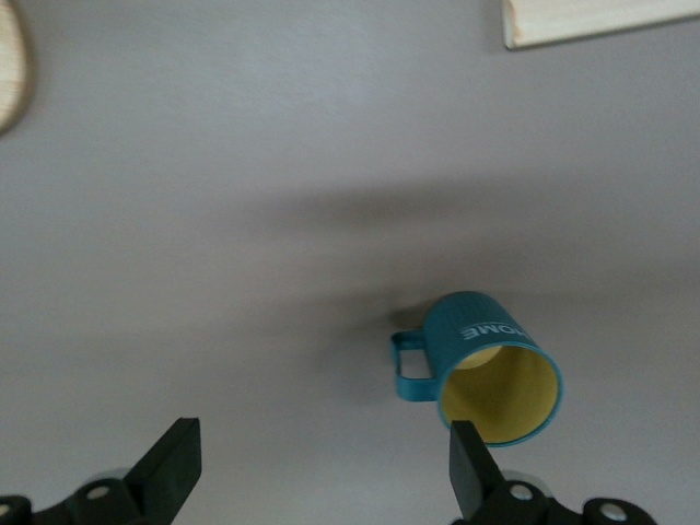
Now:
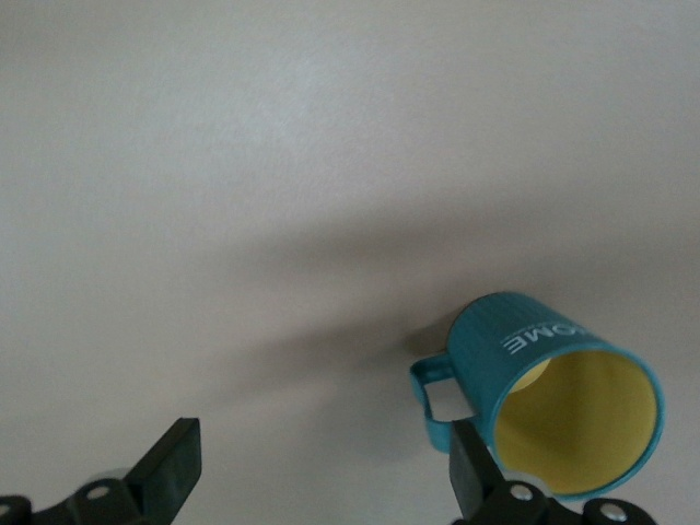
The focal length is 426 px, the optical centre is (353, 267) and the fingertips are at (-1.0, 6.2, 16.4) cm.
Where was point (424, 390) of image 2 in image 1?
[399, 354]
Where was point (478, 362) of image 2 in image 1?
[441, 341]
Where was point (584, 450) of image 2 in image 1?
[505, 415]
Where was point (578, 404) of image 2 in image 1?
[509, 384]
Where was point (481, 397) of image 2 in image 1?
[438, 366]
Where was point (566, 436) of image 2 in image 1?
[494, 404]
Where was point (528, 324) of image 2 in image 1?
[483, 321]
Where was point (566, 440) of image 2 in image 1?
[493, 406]
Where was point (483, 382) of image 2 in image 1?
[442, 356]
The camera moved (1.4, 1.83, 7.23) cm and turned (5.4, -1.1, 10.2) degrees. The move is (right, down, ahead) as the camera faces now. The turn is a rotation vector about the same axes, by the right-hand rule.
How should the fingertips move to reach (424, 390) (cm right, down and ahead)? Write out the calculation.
Same point in image 1: (399, 354)
Lens distortion: small
With the camera's turn undone = (399, 354) rotated by (-5.4, 1.1, -10.2) degrees = (427, 386)
Parallax in y = 386 - 390 = -4 px, too small to triangulate
Depth ≈ 25.9 cm
Right of the camera = (x - centre x) * depth / focal length = (424 - 353) * 25.9 / 426 = 4.3 cm
Down from the camera = (y - centre y) * depth / focal length = (390 - 267) * 25.9 / 426 = 7.5 cm
From the fingertips = (right, down, depth) - fingertips = (4.3, 7.5, 25.9) - (-1.0, 6.2, 16.4) = (5.3, 1.3, 9.5) cm
Between the fingers? no
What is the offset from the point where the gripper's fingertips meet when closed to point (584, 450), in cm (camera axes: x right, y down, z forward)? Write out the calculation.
Same point in image 1: (505, 415)
Lens distortion: small
With the camera's turn undone = (505, 415) rotated by (-5.4, 1.1, -10.2) degrees = (548, 431)
Parallax in x = 548 - 584 = -36 px
Pixels from centre = 548 - 353 = 195 px
Depth = (focal length * move right - pixels from centre * move ahead) / parallax = (426 * 1.4 - 195 * 7.23) / (-36) = (596.4 - 1409.85) / (-36) = -813.45 / (-36) = 22.6 cm
Right of the camera ≈ 12.4 cm
Down from the camera ≈ 9.8 cm
From the fingertips = (right, down, depth) - fingertips = (12.4, 9.8, 22.6) - (-1.0, 6.2, 16.4) = (13.4, 3.6, 6.2) cm
Between the fingers? no
